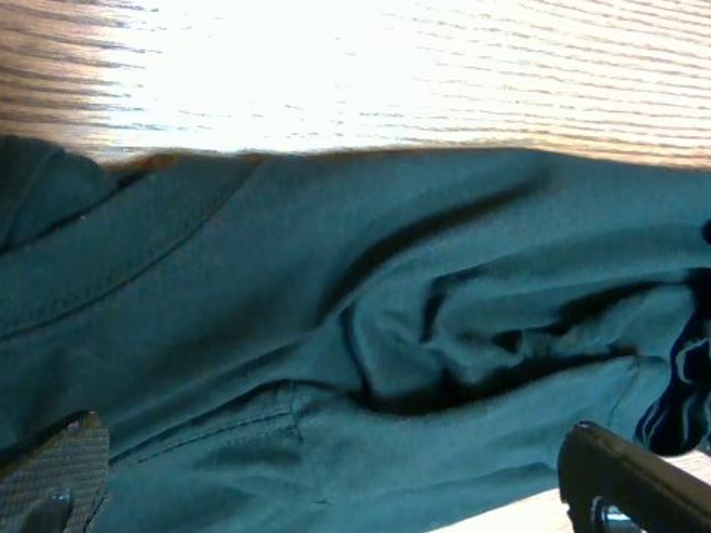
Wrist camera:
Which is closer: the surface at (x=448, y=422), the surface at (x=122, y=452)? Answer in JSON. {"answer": "surface at (x=122, y=452)"}
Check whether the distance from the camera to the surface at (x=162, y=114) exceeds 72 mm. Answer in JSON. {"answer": true}
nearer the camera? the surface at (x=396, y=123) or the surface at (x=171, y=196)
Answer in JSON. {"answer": "surface at (x=171, y=196)"}
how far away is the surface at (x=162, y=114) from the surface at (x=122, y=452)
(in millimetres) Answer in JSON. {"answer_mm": 119}
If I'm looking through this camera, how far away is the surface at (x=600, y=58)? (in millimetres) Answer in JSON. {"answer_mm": 198}
